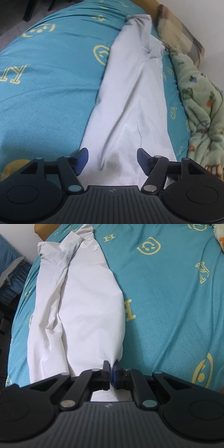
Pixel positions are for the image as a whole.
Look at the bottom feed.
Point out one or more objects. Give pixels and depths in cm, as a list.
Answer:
- collar (69, 245): 42.2 cm

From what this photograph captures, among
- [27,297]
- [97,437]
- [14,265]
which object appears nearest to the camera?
[97,437]

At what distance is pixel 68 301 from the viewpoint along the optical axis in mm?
313

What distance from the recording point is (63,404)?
5.6 cm

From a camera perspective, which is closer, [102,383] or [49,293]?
[102,383]

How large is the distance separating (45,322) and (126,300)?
0.625 feet

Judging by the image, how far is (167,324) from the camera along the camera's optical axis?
0.21m

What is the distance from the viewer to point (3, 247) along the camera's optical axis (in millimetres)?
833

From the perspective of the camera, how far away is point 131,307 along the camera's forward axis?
0.823 ft

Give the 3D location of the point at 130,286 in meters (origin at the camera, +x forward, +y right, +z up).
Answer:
(0.274, 0.038, 0.102)

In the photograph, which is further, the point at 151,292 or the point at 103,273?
the point at 103,273

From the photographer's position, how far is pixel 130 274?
290mm

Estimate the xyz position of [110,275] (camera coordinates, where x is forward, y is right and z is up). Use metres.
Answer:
(0.278, -0.002, 0.129)

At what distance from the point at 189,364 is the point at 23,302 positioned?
583 mm

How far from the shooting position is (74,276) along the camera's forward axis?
1.146 ft

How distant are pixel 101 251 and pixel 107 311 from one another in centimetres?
24.6

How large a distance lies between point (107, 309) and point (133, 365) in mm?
99

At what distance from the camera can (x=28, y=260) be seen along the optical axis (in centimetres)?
110.8
